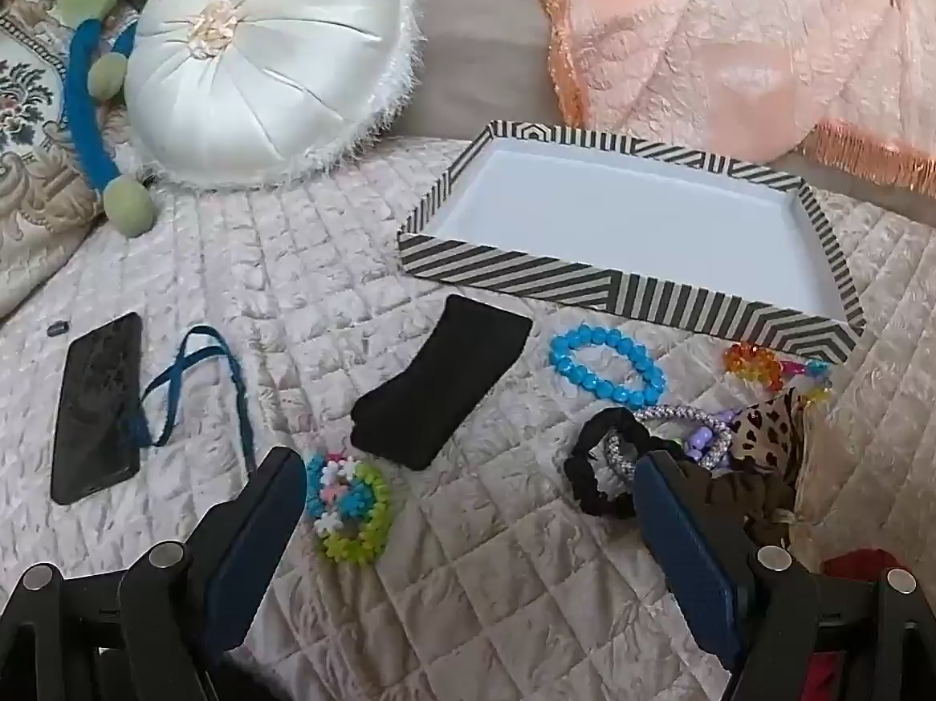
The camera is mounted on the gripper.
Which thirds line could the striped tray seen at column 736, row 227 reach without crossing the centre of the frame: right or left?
right
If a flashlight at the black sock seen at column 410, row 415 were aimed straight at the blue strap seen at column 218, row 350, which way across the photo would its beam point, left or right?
left
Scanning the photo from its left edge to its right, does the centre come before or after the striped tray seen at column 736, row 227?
before
